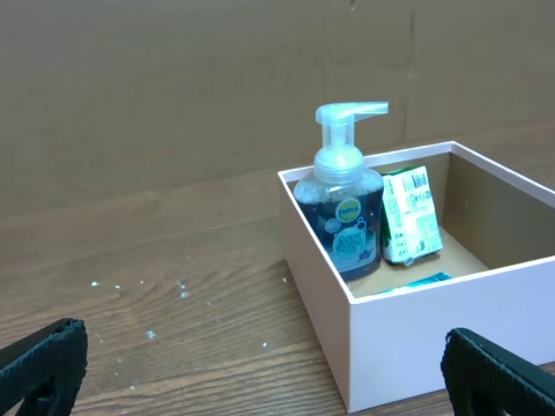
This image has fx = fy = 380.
[INFO] lens-to-surface at (472, 98) distance: 67 cm
[INFO] depth of the surface at (384, 342): 22 cm
[INFO] camera-to-surface at (36, 156) distance: 54 cm
[INFO] depth at the surface at (511, 148): 61 cm
[INFO] camera distance the surface at (510, 39) minus the surface at (456, 216): 23 cm
[INFO] depth at the surface at (384, 336): 22 cm
